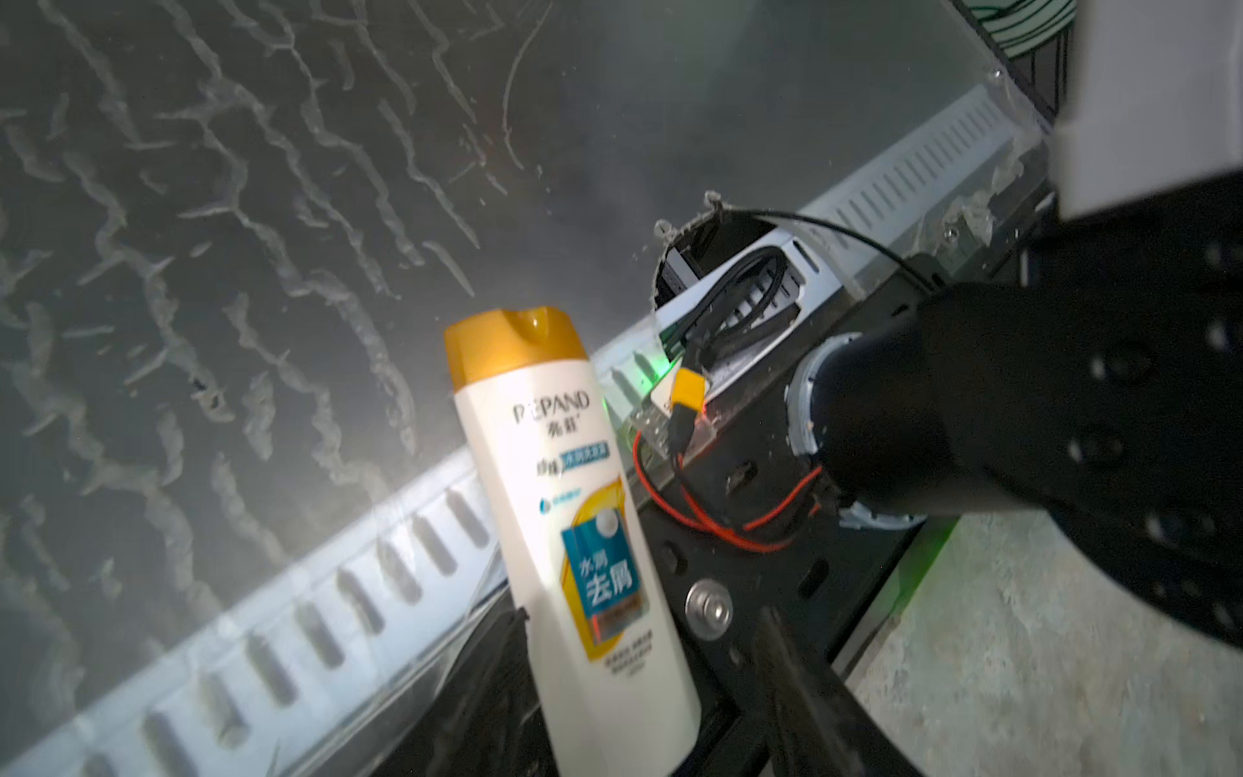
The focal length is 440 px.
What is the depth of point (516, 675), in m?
0.09
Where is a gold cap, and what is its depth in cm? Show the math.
Pixel: (502, 341)
Edges: (504, 310), (519, 368)
Apparent size = sqrt((519 - 504)**2 + (368 - 310)**2) = 60 px
Physical size ~ 1.7 cm
Distance from the camera = focal length * physical size / apparent size = 440 * 1.7 / 60 = 12.5 cm
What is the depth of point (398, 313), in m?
0.15
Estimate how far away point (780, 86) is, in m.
0.24
